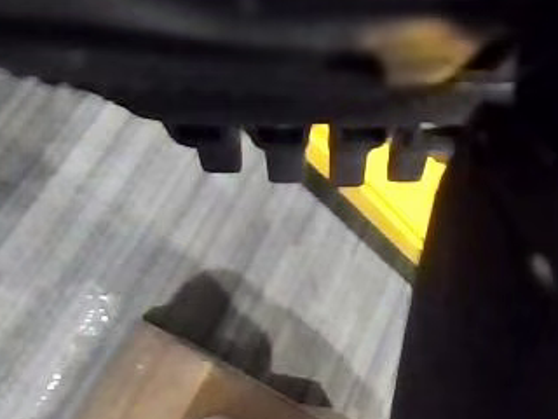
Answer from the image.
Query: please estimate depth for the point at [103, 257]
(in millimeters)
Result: 724 millimeters
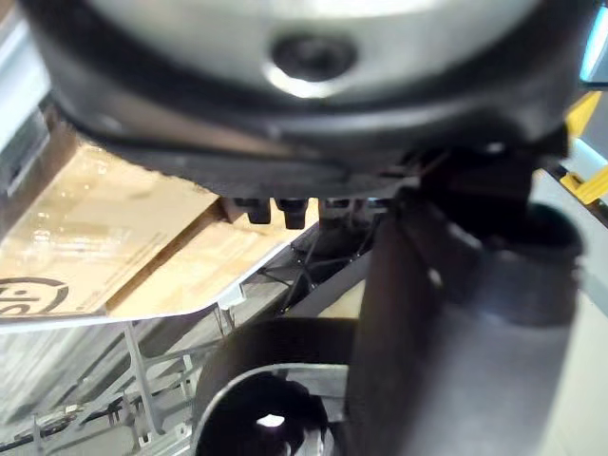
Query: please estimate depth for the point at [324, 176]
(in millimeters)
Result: 65 millimeters
